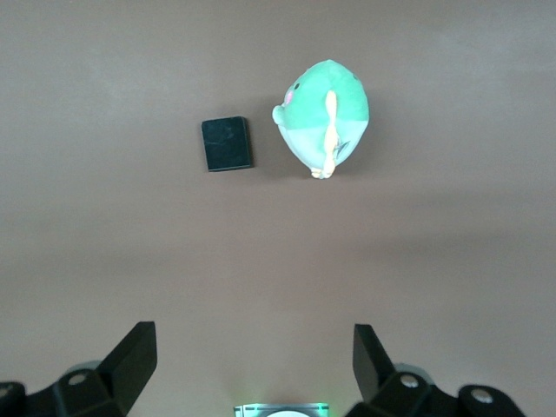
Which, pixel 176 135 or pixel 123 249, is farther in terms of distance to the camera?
pixel 123 249

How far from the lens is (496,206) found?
1.887 ft

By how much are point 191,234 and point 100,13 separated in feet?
1.255

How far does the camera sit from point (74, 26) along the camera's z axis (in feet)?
1.727

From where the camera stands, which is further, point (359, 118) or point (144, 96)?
point (144, 96)

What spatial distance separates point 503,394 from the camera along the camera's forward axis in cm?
9.7

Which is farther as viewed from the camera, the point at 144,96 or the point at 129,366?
the point at 144,96

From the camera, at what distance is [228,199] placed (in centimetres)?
58.7

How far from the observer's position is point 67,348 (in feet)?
2.199

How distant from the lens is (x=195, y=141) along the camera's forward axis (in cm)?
56.5

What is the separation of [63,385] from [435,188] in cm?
58.1

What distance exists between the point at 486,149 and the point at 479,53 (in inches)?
5.97

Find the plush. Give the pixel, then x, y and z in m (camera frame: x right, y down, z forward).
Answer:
[323, 116], at (0.048, -0.104, 0.376)

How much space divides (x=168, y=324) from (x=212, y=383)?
0.156 metres

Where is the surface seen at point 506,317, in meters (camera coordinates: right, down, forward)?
(0.425, 0.202, 0.624)

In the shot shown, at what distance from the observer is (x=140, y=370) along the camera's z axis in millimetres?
135

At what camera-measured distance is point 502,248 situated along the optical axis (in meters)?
0.593

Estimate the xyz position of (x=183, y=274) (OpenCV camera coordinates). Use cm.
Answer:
(-17.9, 12.1, 62.4)
